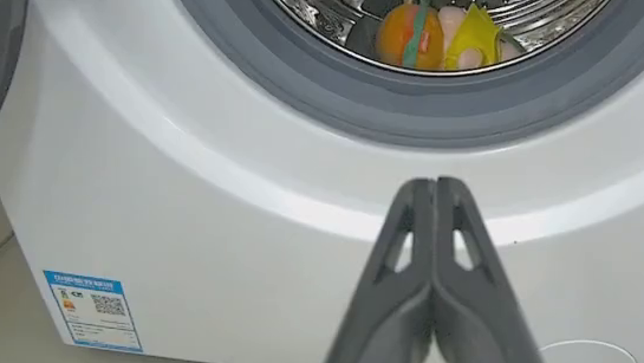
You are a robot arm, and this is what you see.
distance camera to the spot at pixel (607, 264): 41.5 cm
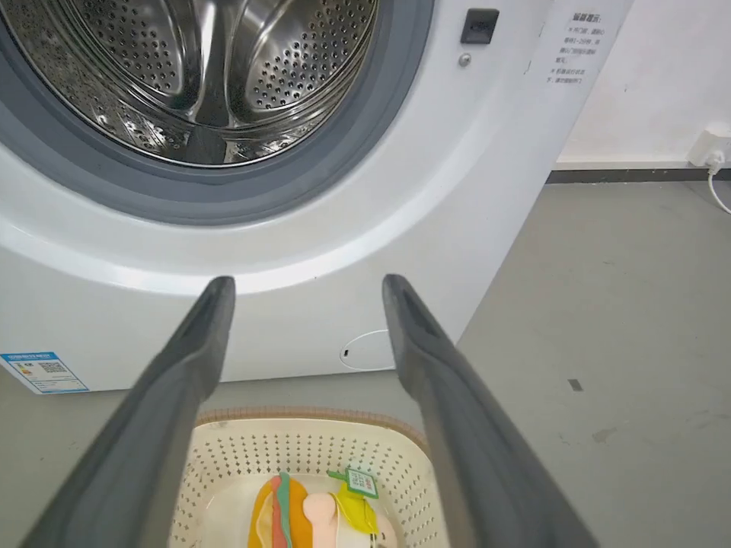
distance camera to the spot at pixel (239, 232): 35.2 cm
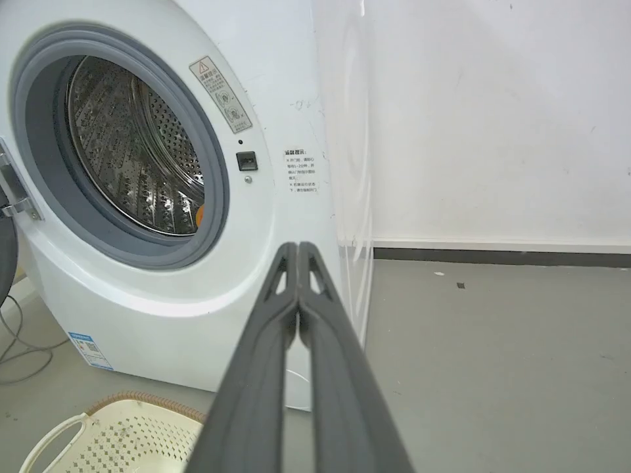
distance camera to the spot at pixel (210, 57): 31.0 cm
